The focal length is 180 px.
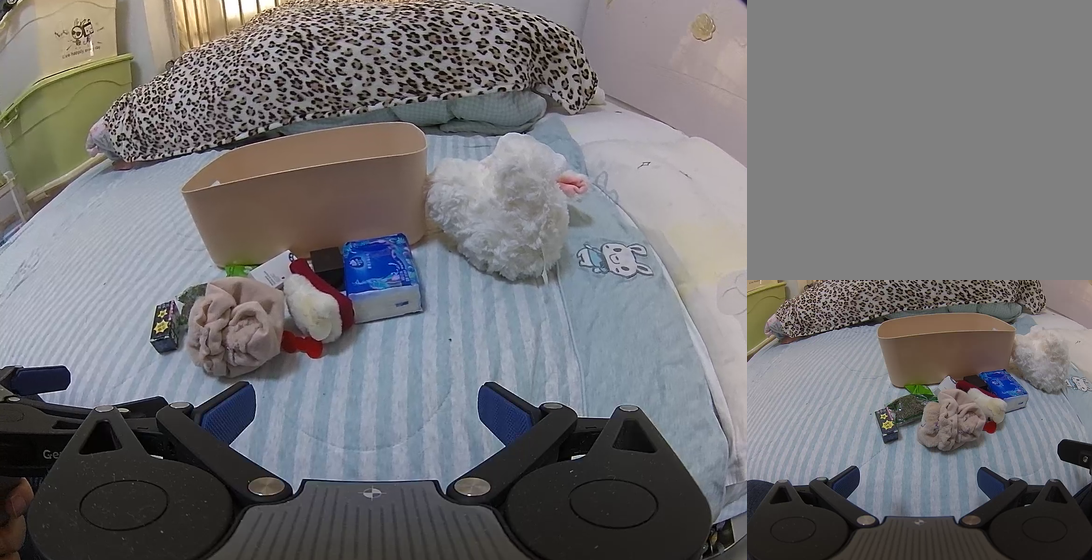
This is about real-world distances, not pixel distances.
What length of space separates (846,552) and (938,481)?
0.665 feet

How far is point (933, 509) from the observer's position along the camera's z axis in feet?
0.678

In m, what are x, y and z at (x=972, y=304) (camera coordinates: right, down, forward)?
(0.249, -0.547, 0.696)

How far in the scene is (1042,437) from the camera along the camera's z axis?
0.269m

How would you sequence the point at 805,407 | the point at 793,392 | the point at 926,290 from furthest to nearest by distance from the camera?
the point at 926,290, the point at 793,392, the point at 805,407

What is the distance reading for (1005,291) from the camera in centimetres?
59.7

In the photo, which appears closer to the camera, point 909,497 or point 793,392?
point 909,497

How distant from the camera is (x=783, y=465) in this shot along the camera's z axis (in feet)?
0.817

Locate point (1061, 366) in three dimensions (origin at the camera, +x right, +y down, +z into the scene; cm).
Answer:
(31.6, -12.2, 29.5)

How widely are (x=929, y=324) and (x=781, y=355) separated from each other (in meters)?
0.724

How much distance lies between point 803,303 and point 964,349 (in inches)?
36.75

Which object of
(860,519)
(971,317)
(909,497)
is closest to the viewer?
(860,519)

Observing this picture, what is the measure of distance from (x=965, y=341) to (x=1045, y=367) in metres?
0.201

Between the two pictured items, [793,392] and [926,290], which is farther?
[926,290]

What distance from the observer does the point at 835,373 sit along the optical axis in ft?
1.455

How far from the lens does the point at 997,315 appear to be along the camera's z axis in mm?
726

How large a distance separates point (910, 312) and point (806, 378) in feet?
1.813

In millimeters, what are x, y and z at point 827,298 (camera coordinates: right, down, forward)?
(-466, -622, 667)

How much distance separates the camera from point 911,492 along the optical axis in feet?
0.736

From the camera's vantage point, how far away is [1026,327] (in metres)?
0.641

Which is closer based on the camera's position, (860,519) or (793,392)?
(860,519)

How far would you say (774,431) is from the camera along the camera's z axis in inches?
11.94

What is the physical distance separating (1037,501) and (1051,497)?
0.022 meters
